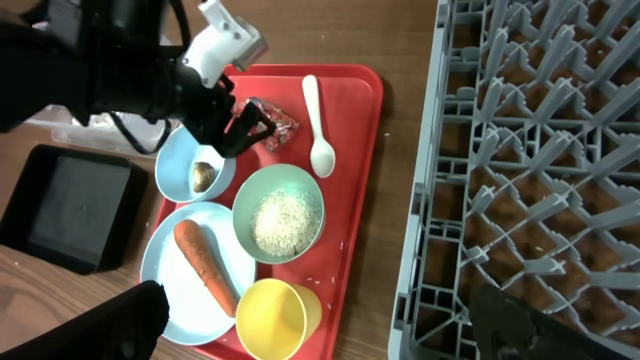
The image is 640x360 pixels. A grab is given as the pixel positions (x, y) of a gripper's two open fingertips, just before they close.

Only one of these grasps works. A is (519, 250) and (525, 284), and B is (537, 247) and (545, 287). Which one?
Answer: B

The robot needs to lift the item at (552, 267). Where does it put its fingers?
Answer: [[534, 247], [546, 288]]

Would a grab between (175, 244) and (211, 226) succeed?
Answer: Yes

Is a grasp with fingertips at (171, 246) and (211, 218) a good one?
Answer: Yes

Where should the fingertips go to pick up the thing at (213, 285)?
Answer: [[178, 253], [211, 232]]

